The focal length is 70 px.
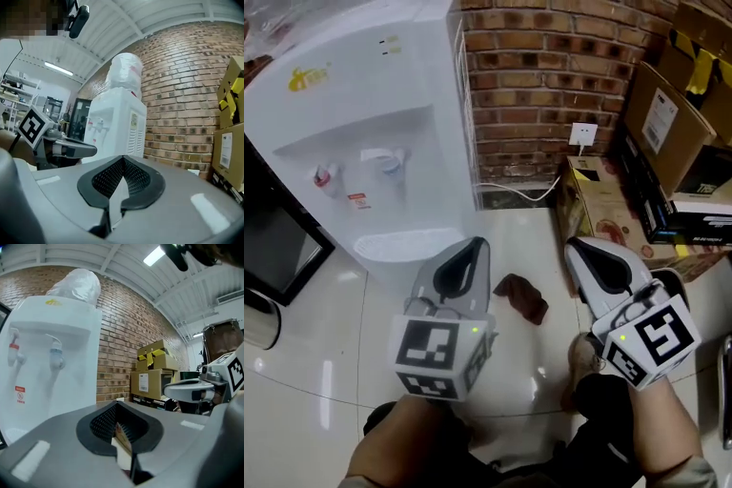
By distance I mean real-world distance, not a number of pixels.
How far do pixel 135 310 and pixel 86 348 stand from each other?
123.5cm

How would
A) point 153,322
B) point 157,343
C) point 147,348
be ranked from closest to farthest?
point 157,343, point 147,348, point 153,322

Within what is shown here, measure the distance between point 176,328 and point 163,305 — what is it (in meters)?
1.235

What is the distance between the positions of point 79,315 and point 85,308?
0.106 feet

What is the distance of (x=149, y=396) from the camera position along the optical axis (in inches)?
20.92

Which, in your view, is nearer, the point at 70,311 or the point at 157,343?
the point at 70,311

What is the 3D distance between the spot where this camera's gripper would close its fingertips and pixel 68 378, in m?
0.136

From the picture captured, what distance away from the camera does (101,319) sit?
0.187 meters

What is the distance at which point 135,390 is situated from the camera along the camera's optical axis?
665 millimetres

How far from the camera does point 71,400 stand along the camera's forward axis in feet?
0.469

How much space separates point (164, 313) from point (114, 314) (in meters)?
2.228

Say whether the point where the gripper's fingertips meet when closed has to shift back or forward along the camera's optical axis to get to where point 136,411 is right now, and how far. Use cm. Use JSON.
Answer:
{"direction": "back", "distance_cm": 3.8}

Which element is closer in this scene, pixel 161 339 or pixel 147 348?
pixel 147 348

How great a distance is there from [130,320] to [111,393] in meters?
0.940

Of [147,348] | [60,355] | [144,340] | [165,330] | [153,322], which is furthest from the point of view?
[165,330]

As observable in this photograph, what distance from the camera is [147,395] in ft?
1.795

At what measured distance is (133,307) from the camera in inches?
38.84

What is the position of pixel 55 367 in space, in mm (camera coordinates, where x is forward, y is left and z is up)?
(102, 124, -2)

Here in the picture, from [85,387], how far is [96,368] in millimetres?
57

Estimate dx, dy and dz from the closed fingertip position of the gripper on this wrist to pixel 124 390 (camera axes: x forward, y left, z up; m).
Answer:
(0.592, -0.030, -0.189)

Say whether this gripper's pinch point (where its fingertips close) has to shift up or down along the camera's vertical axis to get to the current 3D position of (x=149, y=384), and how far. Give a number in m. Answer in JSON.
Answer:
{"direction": "down", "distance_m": 0.092}

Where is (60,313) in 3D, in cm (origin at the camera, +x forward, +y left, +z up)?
(11.8, 15.0, 13.4)

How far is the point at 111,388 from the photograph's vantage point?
2.054 feet

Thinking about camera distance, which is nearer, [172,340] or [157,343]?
[157,343]

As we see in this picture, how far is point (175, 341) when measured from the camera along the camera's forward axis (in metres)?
1.956

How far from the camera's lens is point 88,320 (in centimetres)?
16.2

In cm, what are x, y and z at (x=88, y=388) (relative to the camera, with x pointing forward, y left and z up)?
(14.9, 7.6, -5.1)
